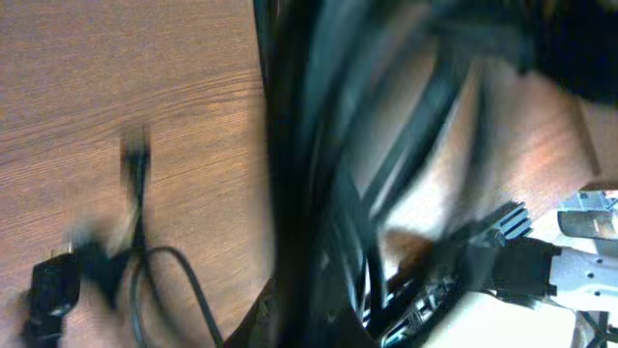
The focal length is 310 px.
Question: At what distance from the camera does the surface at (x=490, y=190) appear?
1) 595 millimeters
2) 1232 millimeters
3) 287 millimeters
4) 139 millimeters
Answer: 1) 595 millimeters

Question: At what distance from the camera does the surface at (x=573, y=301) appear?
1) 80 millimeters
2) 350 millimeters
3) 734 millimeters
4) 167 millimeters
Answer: 2) 350 millimeters

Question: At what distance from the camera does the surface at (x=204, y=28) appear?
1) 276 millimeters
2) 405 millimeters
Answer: 2) 405 millimeters

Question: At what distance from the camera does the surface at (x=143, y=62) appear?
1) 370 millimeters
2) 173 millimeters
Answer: 1) 370 millimeters

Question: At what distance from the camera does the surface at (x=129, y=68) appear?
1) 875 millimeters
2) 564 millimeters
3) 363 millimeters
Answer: 3) 363 millimeters

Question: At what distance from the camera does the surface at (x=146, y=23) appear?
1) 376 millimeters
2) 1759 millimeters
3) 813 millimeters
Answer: 1) 376 millimeters

